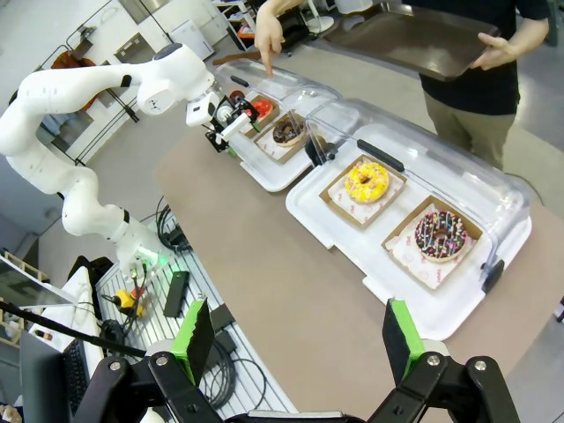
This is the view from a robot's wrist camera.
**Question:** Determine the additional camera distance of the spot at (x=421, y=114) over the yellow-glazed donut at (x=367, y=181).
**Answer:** ~118.3 cm

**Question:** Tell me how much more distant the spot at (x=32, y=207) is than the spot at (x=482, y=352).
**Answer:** ~287.7 cm

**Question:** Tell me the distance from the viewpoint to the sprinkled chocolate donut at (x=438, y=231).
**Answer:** ~51.4 cm

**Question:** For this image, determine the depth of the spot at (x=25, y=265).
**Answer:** ~266.4 cm

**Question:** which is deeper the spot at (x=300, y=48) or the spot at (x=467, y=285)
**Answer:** the spot at (x=300, y=48)

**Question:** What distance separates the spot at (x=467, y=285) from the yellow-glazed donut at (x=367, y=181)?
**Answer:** ~29.8 cm

